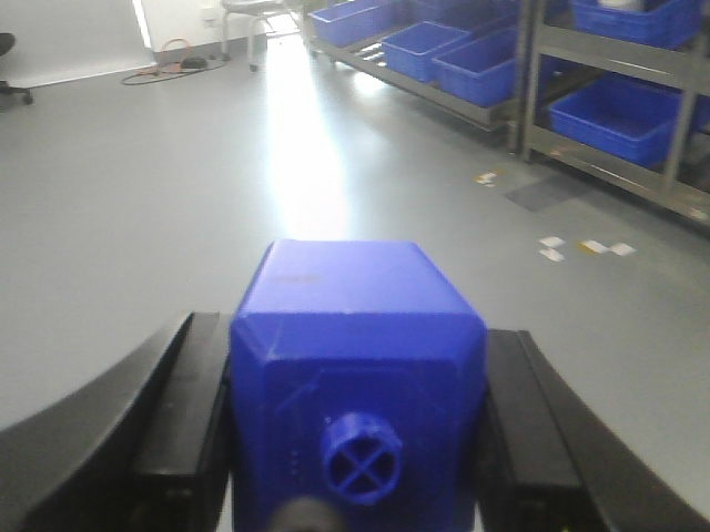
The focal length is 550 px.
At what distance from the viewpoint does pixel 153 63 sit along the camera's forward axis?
4170 millimetres

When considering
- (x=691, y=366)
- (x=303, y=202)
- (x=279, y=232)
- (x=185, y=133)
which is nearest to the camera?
(x=691, y=366)

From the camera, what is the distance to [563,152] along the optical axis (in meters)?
2.18

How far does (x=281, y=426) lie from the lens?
0.08m

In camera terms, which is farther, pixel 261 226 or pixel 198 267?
pixel 261 226

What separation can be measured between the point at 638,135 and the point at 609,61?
359mm

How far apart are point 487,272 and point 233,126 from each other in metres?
1.81

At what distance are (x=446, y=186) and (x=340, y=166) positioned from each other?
52.2cm

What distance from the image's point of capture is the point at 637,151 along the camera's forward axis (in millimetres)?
1881

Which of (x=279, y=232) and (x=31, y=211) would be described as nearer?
(x=279, y=232)

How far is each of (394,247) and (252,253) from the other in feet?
6.18

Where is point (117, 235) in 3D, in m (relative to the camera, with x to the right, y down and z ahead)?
(-0.877, -0.022, 2.154)

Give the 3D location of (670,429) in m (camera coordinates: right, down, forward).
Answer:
(0.741, 0.425, 1.238)

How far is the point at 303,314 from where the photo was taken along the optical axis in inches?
3.52

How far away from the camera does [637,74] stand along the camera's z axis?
70.53 inches

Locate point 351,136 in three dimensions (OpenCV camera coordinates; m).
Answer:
(0.051, -0.538, 2.819)

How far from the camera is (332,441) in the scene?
0.270 feet

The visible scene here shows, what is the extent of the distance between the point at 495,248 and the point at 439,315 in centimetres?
187.7

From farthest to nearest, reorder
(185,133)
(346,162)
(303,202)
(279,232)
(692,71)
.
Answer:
(185,133) → (346,162) → (303,202) → (279,232) → (692,71)

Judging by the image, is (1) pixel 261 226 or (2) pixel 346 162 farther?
(2) pixel 346 162

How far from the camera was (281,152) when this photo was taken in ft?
8.93

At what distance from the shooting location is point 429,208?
2149 millimetres

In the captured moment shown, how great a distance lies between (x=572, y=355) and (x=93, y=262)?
162.1cm
